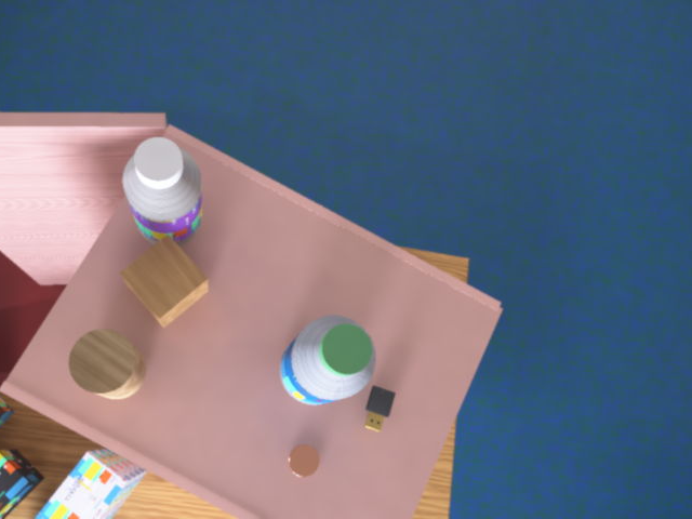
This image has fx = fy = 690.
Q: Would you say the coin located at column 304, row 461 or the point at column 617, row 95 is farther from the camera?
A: the point at column 617, row 95
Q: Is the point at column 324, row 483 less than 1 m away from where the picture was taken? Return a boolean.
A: true
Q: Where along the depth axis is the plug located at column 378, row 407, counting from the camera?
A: 0.53 m
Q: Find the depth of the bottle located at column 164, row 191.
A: 0.44 m
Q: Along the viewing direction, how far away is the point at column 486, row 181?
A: 2.14 m
